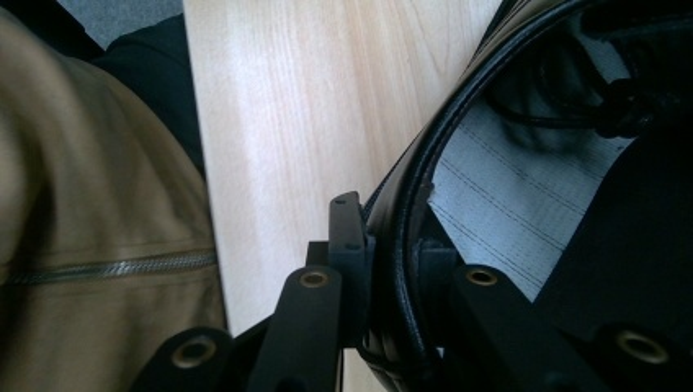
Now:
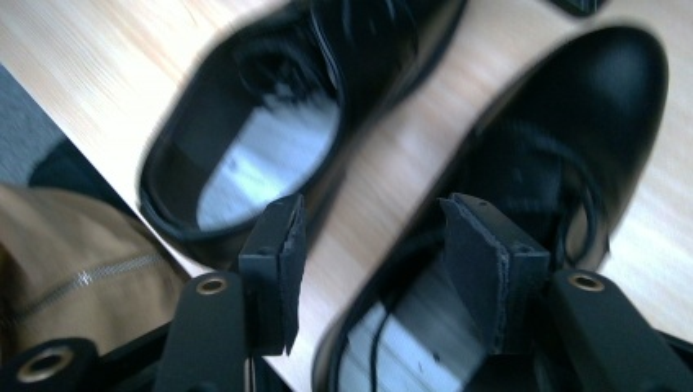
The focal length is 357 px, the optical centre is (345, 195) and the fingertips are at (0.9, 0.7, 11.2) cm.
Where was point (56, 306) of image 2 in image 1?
[75, 289]
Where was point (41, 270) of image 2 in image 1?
[76, 232]
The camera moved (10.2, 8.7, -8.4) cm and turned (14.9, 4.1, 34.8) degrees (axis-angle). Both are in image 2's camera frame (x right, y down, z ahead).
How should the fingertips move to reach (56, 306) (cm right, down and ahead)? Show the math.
Same point in image 1: (75, 289)
Lens distortion: small
Corrected for the turn = (75, 289) rotated by (-14.9, -4.1, -34.8) degrees = (140, 592)
Shift in y = 592 - 306 = 286 px
Pixels from centre = 592 - 195 = 397 px
Depth = (focal length · move down - pixels from centre · move ahead) / shift = (357 · 8.7 - 397 · (-8.4)) / 286 = (3105.9 - (-3334.8)) / 286 = 6440.7 / 286 = 22.5 cm
Right of the camera ≈ -18.5 cm
Down from the camera ≈ 7.1 cm
Offset = (right, down, depth) - fingertips = (-18.5, 7.1, 22.5) - (0.9, 0.7, 11.2) = (-19.4, 6.4, 11.3) cm
Between the fingers? no
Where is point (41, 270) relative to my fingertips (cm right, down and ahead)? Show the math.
Same point in image 1: (76, 232)
Lens distortion: small
Corrected for the turn = (76, 232) rotated by (-14.9, -4.1, -34.8) degrees = (110, 521)
Shift in y = 521 - 270 = 251 px
Pixels from centre = 521 - 195 = 326 px
Depth = (focal length · move down - pixels from centre · move ahead) / shift = (357 · 8.7 - 326 · (-8.4)) / 251 = (3105.9 - (-2738.4)) / 251 = 5844.3 / 251 = 23.3 cm
Right of the camera ≈ -20.1 cm
Down from the camera ≈ 4.9 cm
Offset = (right, down, depth) - fingertips = (-20.1, 4.9, 23.3) - (0.9, 0.7, 11.2) = (-21.0, 4.2, 12.1) cm
Between the fingers? no
